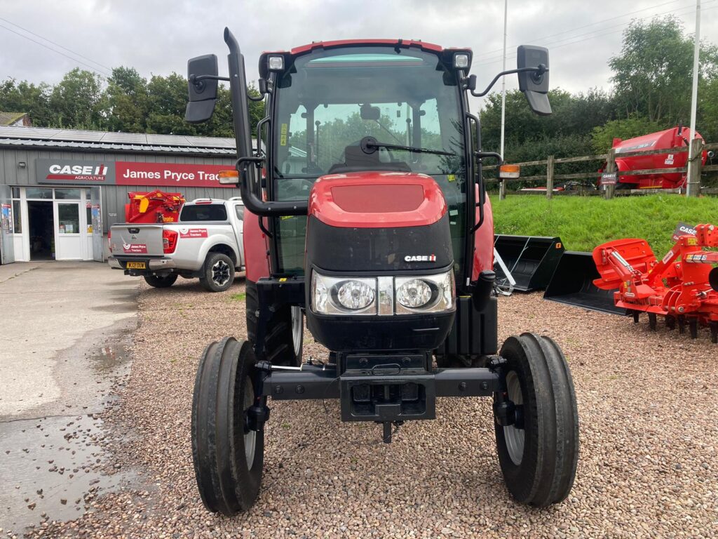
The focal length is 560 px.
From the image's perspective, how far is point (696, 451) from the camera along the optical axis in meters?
3.48

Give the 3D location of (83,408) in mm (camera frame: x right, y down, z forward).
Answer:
(-2283, 1152, 4605)

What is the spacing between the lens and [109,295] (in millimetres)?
11250

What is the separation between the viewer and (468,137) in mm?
3568

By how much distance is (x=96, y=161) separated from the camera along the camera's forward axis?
18.6m

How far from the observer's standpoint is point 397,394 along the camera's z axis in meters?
2.67

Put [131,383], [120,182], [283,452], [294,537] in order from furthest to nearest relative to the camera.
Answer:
[120,182]
[131,383]
[283,452]
[294,537]

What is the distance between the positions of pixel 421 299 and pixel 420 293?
1.0 inches

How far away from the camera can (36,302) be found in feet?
33.5

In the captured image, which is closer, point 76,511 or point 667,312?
point 76,511

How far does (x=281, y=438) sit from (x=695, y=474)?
2.54 m

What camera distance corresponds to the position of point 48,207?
20.9 metres

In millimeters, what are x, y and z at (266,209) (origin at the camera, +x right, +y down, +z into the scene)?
(-517, -336, 3119)

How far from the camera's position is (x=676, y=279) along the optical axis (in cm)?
648

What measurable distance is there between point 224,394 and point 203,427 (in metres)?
0.17

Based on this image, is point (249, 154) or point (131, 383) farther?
point (131, 383)

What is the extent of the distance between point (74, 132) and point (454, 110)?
22.3 meters

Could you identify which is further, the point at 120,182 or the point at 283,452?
the point at 120,182

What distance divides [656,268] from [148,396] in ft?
18.8

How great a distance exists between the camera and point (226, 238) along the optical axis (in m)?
11.6

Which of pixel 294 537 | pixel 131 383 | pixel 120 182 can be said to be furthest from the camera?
pixel 120 182

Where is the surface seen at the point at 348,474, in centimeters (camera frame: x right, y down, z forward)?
(-6, 120, 328)

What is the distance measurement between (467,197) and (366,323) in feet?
4.73
